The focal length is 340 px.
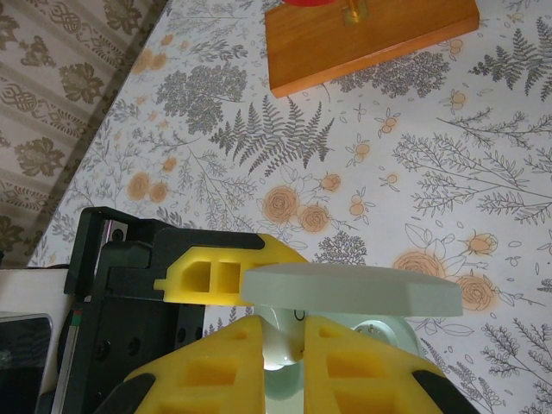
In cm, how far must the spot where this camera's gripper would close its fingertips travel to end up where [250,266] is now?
3.0

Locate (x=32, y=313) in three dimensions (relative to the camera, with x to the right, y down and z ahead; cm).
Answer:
(-8.7, 3.8, 11.7)

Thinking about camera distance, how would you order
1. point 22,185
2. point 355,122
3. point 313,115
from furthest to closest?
1. point 22,185
2. point 313,115
3. point 355,122

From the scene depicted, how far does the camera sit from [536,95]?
0.915ft

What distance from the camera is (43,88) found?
520 mm

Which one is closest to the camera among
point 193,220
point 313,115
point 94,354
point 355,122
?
point 94,354

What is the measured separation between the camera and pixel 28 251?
22.79 inches

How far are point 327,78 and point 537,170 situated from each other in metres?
0.21

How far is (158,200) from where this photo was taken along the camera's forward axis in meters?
0.43

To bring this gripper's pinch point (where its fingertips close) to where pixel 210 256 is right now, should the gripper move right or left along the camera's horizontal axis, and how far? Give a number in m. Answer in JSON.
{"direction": "left", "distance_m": 0.025}

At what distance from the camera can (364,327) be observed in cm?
10.7

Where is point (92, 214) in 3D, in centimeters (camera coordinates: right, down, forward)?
(-7.2, 0.3, 13.0)

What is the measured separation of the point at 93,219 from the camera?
0.427ft

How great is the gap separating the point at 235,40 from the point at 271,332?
1.477ft

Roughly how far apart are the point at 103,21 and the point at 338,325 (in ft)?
2.16

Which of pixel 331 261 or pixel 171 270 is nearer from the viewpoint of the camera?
pixel 171 270

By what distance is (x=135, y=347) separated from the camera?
0.426ft

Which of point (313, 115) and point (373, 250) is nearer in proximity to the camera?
point (373, 250)

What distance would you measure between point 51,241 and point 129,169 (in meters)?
0.17

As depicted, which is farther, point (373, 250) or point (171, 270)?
point (373, 250)

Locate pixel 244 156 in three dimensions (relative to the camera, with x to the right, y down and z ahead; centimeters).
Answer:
(-3.9, -5.8, 39.1)

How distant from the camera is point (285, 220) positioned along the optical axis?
345 mm

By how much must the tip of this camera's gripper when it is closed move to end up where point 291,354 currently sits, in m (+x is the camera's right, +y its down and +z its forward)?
(0.002, 0.007, 0.003)

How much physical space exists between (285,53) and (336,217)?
0.665 feet

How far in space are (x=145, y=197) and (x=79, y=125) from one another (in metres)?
0.26

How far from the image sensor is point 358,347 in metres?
0.07

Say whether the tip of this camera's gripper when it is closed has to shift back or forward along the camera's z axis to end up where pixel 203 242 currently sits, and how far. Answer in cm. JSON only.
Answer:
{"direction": "forward", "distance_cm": 2.5}
